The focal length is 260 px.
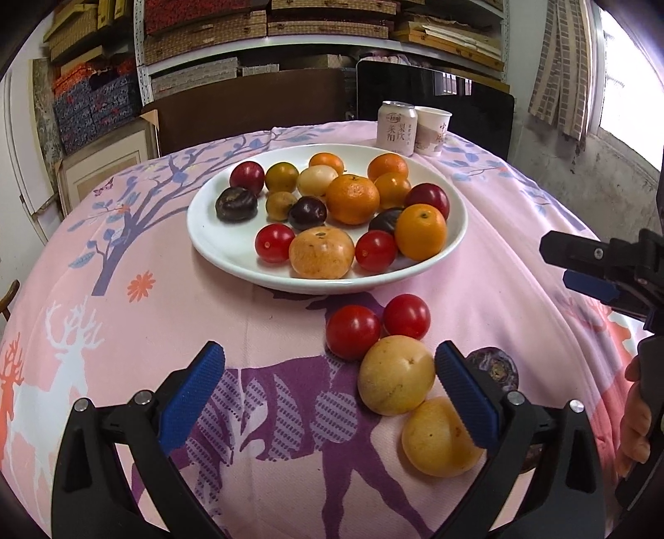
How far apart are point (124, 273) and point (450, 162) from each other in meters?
0.485

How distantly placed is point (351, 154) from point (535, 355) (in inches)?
11.93

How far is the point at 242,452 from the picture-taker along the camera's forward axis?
102 mm

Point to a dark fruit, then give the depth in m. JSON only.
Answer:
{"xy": [496, 365], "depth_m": 0.113}

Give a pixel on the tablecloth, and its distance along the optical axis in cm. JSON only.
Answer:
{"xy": [166, 290], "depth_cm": 17.7}

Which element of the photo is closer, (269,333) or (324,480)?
(324,480)

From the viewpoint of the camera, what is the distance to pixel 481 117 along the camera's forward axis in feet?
3.214

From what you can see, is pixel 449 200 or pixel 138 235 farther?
pixel 138 235

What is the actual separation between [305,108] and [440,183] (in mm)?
941

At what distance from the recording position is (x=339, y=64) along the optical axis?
2.897ft

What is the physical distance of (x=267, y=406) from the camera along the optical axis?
4.82 inches

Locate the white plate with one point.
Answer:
[216,245]

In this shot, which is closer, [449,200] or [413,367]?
[413,367]

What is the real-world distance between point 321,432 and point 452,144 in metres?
0.542

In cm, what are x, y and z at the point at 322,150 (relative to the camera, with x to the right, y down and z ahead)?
(-0.8, -16.3, 31.3)

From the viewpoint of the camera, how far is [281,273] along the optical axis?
0.177 metres

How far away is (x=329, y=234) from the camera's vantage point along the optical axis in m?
0.162

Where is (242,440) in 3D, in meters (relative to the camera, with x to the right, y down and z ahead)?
(-0.045, 0.087, 0.107)

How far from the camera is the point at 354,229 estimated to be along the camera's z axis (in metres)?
0.218

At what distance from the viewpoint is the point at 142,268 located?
195 mm
